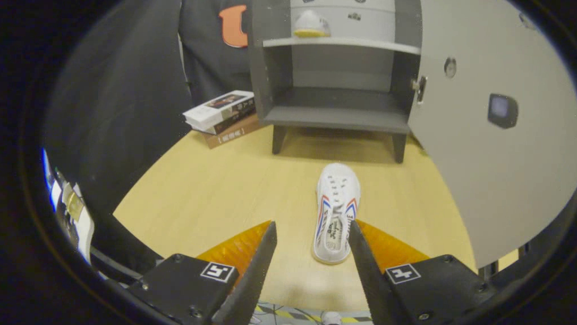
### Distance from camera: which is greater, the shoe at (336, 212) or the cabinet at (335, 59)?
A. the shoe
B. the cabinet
B. the cabinet

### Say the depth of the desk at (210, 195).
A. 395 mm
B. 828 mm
A. 395 mm

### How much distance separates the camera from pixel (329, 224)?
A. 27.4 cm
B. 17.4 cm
A. 27.4 cm

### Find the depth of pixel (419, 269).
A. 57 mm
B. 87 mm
A. 57 mm

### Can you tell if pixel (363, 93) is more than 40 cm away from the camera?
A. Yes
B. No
A. Yes

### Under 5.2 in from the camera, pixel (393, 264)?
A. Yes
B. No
A. Yes

